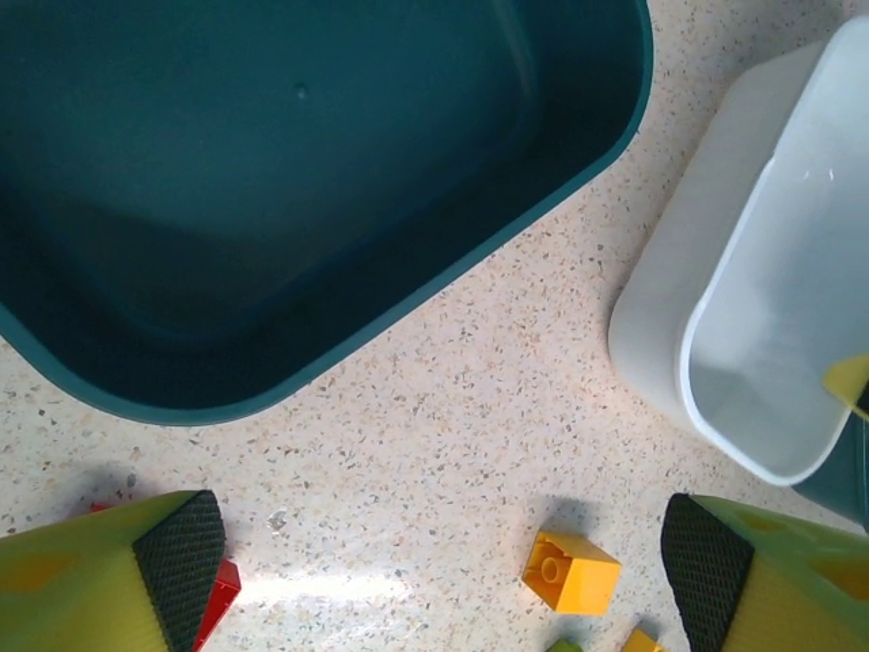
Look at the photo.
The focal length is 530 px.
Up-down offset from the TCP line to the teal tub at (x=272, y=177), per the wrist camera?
up by 2.9 cm

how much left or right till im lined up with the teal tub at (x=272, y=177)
left by 7.0 cm

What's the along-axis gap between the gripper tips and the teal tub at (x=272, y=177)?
14.9 cm

